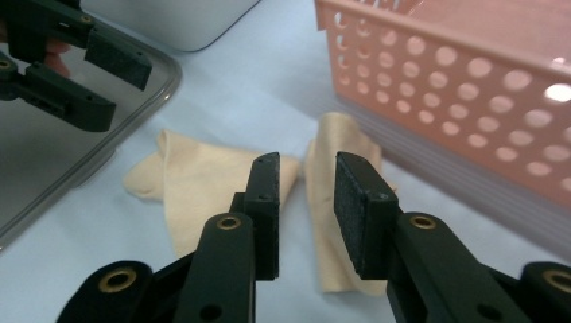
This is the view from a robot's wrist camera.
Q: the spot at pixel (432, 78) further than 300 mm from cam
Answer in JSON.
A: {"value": false}
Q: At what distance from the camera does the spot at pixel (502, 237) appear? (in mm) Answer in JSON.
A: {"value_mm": 155}
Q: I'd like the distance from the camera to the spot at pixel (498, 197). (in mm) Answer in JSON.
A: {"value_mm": 166}
